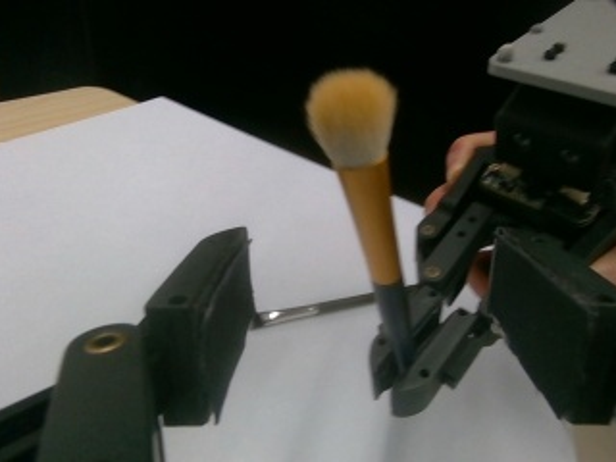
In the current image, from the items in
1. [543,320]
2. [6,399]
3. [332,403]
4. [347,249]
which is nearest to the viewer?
[543,320]

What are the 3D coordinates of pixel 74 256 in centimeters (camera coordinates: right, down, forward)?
(-15.6, 1.7, 28.7)

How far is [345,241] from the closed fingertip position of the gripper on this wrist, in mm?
273

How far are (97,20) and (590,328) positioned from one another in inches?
59.28

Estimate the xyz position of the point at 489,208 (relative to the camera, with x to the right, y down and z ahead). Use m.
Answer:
(0.079, -0.010, 0.176)

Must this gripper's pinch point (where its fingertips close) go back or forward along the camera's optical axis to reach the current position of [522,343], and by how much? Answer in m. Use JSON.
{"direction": "back", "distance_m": 0.027}

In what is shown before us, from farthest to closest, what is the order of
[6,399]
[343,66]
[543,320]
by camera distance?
[343,66] > [6,399] > [543,320]

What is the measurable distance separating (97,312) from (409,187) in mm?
986

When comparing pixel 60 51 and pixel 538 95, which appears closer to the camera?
pixel 538 95

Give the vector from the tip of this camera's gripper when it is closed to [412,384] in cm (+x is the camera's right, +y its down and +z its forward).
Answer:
(1.7, 4.1, 1.8)

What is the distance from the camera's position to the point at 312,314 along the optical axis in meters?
0.299

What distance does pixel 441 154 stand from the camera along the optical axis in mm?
1056

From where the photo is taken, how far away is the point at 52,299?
0.839 ft

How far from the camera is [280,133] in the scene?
1233 mm

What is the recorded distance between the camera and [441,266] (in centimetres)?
16.0

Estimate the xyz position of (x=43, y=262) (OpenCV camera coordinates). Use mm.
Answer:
(-169, 20, 276)

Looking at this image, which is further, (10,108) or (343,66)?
(343,66)

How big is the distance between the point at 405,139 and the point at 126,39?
90.8cm

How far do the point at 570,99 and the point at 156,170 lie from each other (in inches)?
13.65

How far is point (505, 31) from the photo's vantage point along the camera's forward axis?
0.884 metres

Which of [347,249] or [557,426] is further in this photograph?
[347,249]

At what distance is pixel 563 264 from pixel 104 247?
0.966ft

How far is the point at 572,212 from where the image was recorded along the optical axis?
6.22 inches

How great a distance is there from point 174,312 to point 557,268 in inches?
2.77

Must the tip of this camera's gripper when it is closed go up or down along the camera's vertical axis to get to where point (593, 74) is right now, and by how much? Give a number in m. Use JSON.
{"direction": "up", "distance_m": 0.059}

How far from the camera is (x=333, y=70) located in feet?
3.518

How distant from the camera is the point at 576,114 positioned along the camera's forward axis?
14.1 cm
